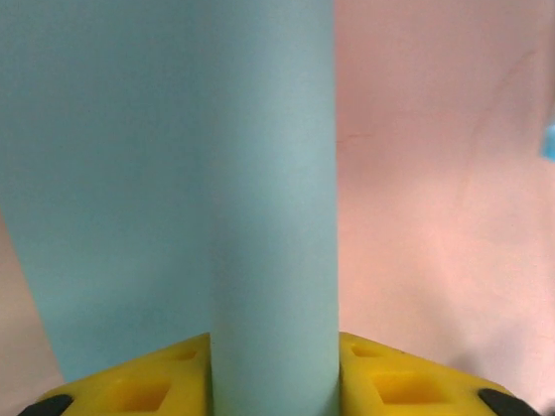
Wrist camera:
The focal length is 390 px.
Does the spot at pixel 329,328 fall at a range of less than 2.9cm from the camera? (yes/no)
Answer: no
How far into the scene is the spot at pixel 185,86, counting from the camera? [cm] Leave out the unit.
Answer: 12.5
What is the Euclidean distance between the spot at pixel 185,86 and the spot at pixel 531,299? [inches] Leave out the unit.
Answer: 12.8
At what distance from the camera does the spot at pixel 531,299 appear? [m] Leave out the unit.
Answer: 0.318
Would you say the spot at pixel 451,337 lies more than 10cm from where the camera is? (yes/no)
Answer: yes
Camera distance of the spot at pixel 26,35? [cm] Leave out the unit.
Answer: 9.8
